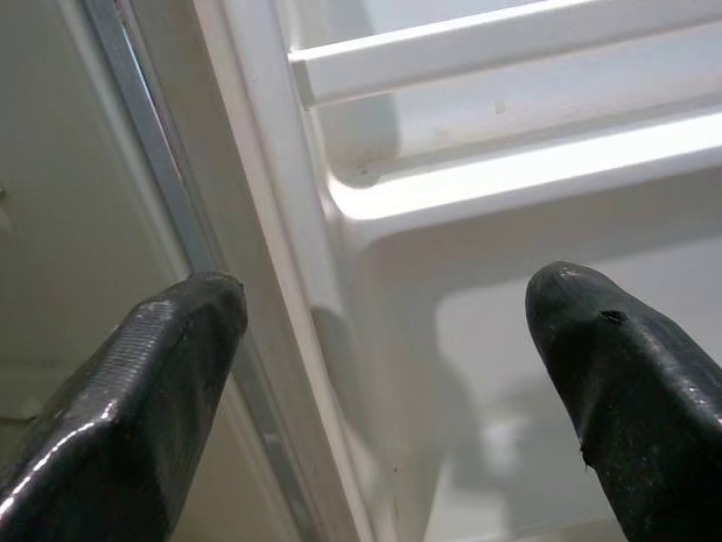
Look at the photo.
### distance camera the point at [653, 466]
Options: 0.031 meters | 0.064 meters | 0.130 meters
0.064 meters

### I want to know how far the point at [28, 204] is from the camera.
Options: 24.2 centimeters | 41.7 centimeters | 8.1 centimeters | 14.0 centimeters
24.2 centimeters

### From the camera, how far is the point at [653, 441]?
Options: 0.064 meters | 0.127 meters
0.064 meters

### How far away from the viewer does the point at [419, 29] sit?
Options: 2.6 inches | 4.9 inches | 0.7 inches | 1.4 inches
4.9 inches

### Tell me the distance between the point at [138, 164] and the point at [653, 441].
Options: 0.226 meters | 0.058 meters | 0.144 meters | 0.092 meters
0.226 meters

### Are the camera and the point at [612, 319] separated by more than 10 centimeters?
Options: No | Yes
No

